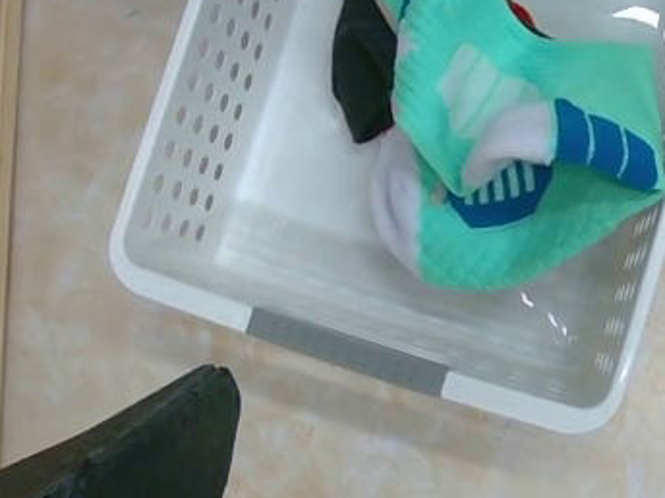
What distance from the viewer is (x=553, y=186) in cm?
33.7

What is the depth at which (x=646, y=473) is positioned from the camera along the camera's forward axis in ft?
1.193

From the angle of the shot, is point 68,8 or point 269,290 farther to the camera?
point 68,8

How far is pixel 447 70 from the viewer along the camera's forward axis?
337 mm

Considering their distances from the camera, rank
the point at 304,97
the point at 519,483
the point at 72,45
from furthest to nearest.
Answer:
the point at 72,45 → the point at 304,97 → the point at 519,483

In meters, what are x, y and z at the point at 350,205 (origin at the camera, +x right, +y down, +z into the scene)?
(0.010, -0.021, 0.409)

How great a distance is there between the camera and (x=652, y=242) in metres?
0.294

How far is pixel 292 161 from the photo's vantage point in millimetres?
418

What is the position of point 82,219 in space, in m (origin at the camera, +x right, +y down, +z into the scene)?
(-0.123, -0.015, 0.448)

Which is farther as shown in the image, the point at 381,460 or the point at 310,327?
the point at 381,460

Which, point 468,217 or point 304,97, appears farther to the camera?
point 304,97

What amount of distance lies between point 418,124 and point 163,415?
229mm

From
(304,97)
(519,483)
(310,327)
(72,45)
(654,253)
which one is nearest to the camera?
(654,253)

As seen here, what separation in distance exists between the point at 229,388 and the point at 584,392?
0.215 metres

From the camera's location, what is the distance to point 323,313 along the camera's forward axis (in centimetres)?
38.3

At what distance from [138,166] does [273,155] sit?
0.088 metres

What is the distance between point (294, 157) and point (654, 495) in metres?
0.234

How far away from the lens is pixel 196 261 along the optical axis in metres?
0.403

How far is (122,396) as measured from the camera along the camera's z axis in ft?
1.422

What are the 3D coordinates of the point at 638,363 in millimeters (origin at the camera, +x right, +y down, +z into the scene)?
(142, 53, 369)

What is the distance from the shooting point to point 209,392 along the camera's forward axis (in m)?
0.139

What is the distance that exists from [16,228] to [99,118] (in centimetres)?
7.0

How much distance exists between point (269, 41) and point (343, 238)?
0.326 feet
